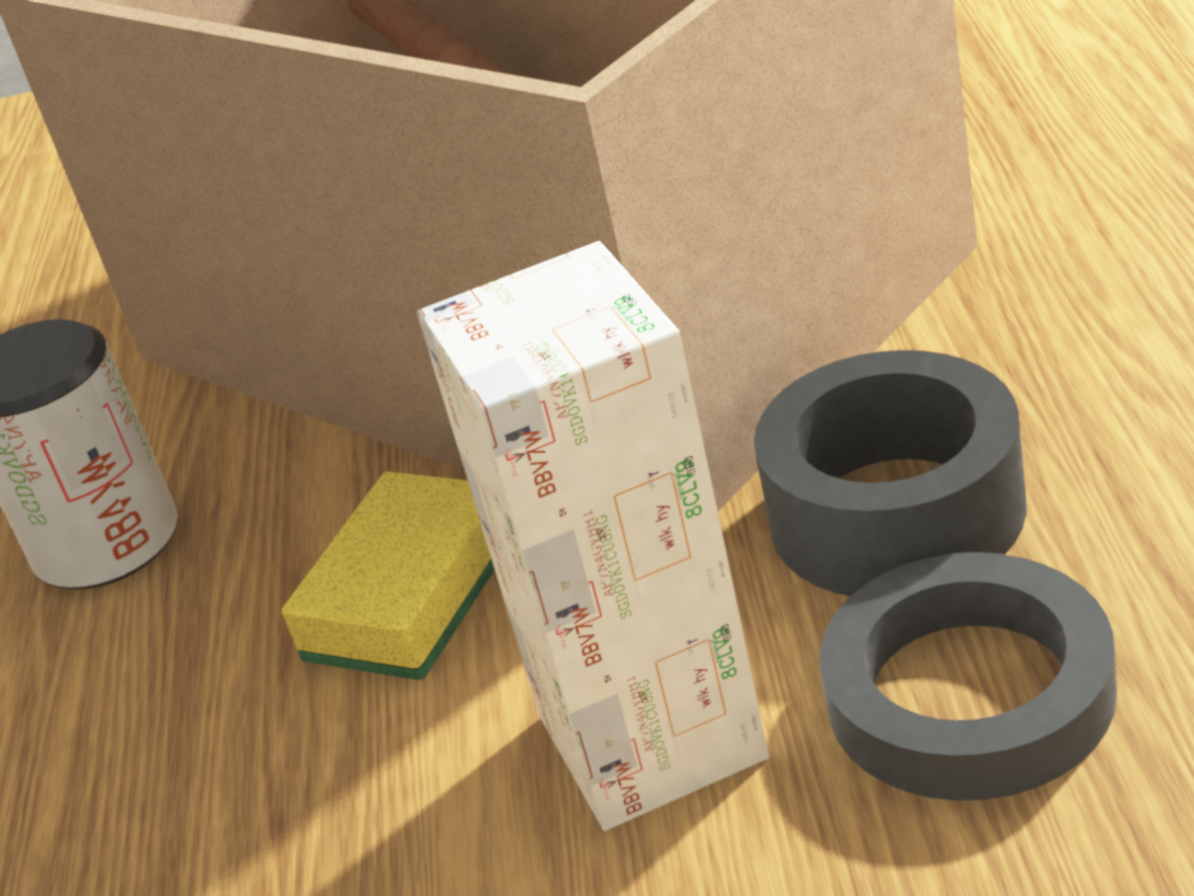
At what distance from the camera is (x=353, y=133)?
83.8cm

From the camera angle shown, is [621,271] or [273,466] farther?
[273,466]

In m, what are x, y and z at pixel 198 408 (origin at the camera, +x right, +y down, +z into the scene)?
(-0.211, -0.021, 1.033)

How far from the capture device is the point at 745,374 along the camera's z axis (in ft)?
2.84

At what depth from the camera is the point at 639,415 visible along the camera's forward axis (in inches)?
25.38

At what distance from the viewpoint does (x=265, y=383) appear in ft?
3.33

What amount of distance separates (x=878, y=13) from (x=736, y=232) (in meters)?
0.13

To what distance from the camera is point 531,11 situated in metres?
1.10

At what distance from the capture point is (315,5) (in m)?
1.11

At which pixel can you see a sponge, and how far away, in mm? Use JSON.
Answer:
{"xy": [393, 579], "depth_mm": 834}

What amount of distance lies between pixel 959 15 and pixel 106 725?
0.70 metres

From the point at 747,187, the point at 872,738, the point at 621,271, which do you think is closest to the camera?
the point at 621,271

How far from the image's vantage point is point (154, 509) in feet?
3.03

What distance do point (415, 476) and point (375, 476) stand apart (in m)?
0.07

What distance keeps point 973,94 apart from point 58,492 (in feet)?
1.88

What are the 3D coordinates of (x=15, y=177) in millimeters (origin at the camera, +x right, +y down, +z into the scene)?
(-391, -181, 1310)

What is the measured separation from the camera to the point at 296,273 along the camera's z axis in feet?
3.06

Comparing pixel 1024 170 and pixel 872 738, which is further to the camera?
pixel 1024 170
